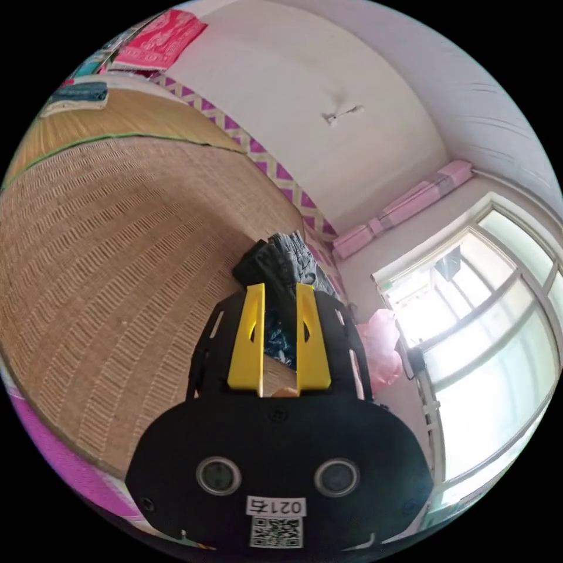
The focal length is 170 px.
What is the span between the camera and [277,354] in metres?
0.636
